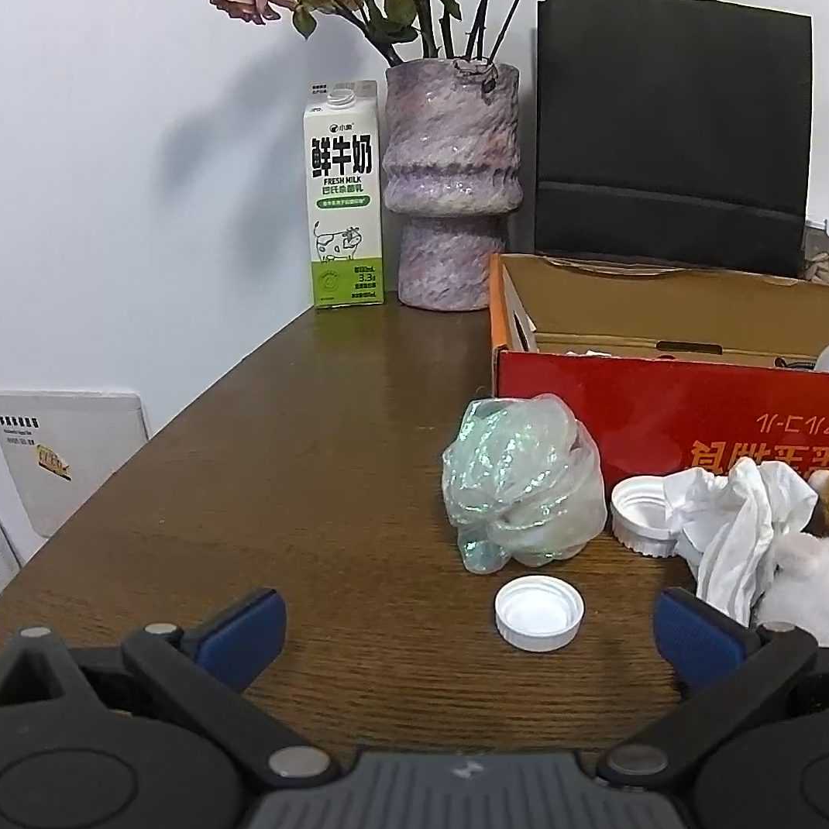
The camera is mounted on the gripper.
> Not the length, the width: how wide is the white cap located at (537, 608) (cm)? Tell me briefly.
The real width of the white cap located at (537, 608) is roughly 3 cm.
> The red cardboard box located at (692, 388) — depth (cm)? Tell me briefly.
The distance from the camera to the red cardboard box located at (692, 388) is 23 cm.
